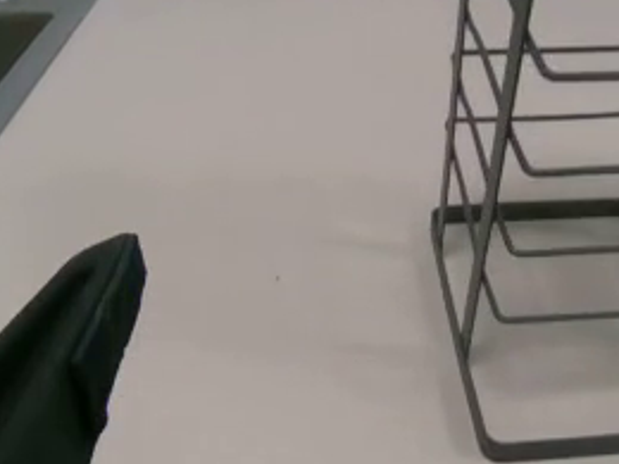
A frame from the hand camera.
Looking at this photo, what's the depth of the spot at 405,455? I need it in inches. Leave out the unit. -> 11.5
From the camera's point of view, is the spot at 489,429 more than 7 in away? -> yes
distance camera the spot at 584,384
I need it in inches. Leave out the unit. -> 12.3
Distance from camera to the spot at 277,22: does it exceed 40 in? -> no
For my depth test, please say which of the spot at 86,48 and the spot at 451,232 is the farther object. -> spot at 86,48
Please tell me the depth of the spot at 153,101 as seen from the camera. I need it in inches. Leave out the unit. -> 20.5
